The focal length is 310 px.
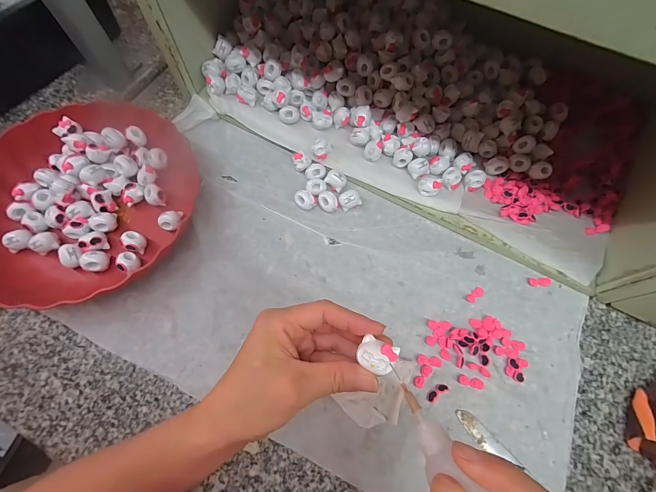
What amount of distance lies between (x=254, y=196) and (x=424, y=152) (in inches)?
8.38

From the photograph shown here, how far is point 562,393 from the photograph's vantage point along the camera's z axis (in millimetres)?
314

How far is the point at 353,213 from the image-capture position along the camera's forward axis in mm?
385

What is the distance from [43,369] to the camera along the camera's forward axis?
307 millimetres

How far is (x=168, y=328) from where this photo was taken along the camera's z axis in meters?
0.324

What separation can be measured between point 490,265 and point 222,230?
1.048ft

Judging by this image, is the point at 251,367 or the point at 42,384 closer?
the point at 251,367

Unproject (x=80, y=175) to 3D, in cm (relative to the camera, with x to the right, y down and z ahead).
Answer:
(-28.1, -8.0, 35.0)

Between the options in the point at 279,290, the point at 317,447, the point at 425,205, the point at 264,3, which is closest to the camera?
the point at 317,447

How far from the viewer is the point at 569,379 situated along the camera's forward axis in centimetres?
31.9

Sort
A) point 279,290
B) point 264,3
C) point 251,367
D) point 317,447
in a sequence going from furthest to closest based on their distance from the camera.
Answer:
point 264,3 → point 279,290 → point 317,447 → point 251,367

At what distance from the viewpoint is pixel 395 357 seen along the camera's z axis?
0.201 metres

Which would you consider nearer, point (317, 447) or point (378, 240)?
point (317, 447)

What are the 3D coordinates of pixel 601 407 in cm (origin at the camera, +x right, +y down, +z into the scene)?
(27.7, 16.4, 31.2)

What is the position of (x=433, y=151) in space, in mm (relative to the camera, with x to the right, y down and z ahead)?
(133, -119, 390)

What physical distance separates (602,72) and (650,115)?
0.274ft

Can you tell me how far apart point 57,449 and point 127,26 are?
22.54 inches

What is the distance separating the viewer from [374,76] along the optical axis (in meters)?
0.398

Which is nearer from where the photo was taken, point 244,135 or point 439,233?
point 439,233

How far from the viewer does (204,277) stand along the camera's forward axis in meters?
0.342

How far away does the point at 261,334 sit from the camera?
0.668ft

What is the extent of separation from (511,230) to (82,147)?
51.7cm

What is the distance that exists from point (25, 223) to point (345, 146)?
1.237 feet
